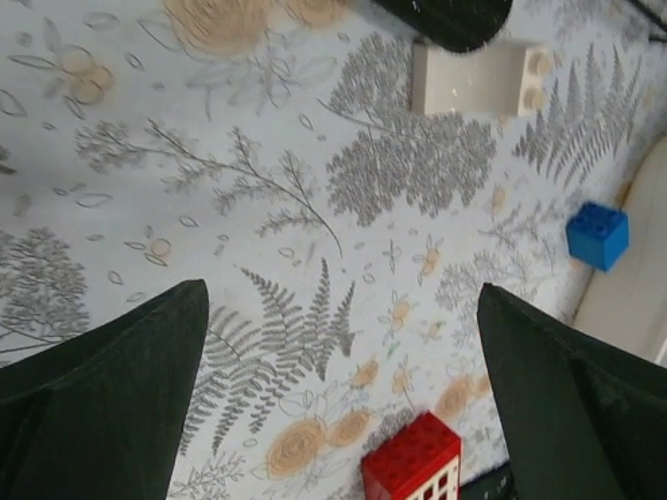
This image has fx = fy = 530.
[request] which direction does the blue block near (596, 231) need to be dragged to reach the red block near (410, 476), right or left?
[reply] left
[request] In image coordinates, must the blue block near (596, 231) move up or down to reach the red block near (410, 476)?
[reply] down
